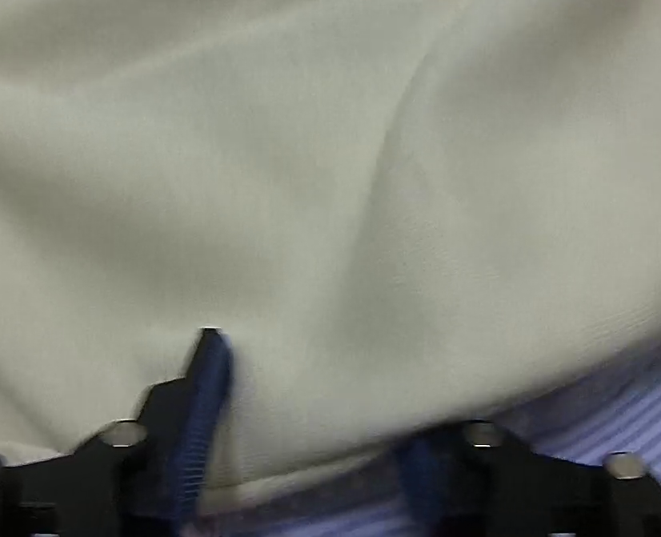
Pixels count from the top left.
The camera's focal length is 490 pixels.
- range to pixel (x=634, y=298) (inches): 4.2
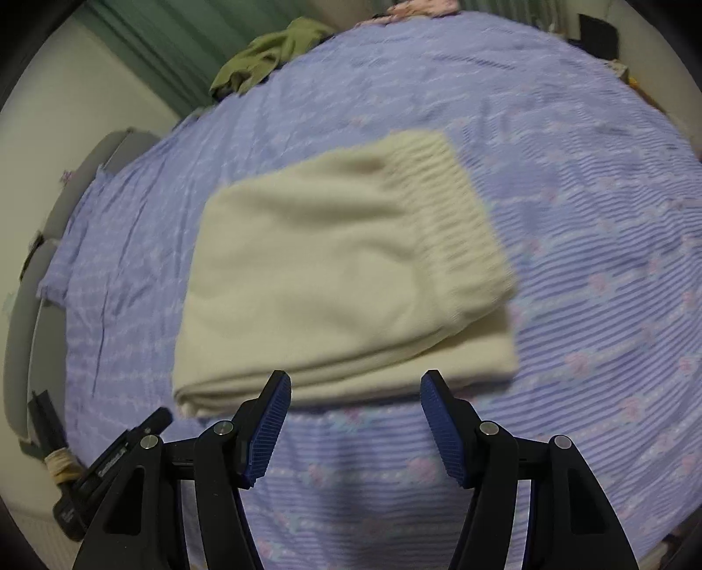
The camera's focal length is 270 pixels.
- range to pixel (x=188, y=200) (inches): 17.4
